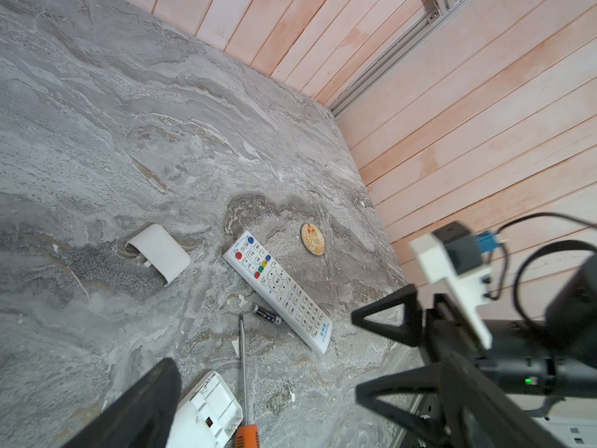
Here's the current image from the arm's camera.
### Which way — left or right — should the gripper slide to avoid the white remote at (246, 254)?
right

### In reach or out of reach: with a 0.11 metres straight-line reach from the fingertips, is the battery at (265, 313) within reach? (Y/N)
N

### Would the gripper fingertips undershoot the white remote at (246, 254) given a forward move of 0.4 metres? (Y/N)
N

